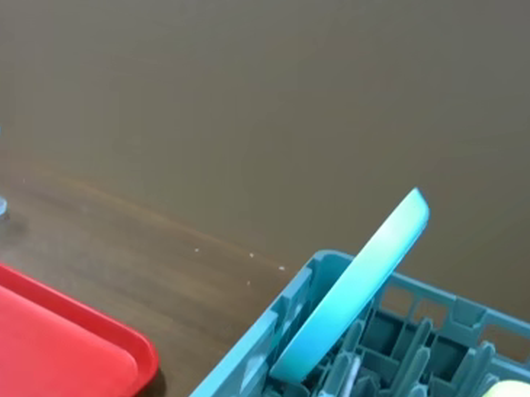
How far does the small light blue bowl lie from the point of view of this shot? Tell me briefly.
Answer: The small light blue bowl sits about 0.301 m away.
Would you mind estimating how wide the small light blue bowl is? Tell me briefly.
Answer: 0.024 m, roughly.
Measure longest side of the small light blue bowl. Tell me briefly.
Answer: It comes to about 0.159 m.
